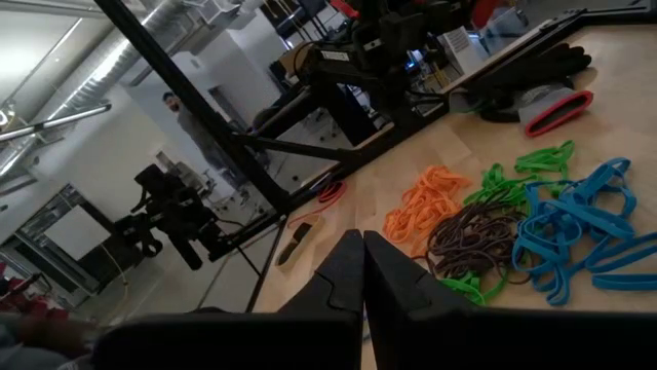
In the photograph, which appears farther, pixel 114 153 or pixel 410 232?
pixel 114 153

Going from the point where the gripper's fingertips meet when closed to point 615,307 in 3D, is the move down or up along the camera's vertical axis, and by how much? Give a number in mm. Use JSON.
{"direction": "down", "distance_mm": 62}

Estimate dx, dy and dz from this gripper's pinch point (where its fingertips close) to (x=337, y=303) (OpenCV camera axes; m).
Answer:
(-0.010, 0.003, -0.049)

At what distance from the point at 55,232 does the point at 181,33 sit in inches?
127.81

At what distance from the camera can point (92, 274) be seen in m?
4.656

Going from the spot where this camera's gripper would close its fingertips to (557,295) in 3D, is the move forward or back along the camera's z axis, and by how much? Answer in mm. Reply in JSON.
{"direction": "forward", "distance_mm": 135}

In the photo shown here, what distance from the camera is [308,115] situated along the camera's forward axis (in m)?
1.182

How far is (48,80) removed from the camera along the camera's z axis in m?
3.585

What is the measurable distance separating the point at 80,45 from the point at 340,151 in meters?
4.082

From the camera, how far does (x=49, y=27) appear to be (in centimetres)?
313.7

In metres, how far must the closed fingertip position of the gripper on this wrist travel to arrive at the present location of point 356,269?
0.036

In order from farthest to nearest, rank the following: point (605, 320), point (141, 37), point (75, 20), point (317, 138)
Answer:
1. point (75, 20)
2. point (317, 138)
3. point (141, 37)
4. point (605, 320)

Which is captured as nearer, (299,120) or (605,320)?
(605,320)

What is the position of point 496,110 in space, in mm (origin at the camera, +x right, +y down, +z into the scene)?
(269, -124, 541)

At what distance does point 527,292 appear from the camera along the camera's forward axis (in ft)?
0.874

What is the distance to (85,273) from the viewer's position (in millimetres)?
4614

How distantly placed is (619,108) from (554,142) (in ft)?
0.238

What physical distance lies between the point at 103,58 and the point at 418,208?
14.449 feet

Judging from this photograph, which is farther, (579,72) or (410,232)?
(579,72)

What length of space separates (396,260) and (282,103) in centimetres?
123.2

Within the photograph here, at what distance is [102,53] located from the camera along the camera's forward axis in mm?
3631

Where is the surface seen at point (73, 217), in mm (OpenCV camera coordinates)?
(-3552, 425, 4498)

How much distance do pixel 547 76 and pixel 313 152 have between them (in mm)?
466

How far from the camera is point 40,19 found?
3019 millimetres

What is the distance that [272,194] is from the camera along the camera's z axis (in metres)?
0.831

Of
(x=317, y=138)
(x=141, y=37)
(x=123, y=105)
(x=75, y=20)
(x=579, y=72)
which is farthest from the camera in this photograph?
(x=123, y=105)

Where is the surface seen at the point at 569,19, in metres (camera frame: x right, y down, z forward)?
(0.461, -0.326, 0.639)
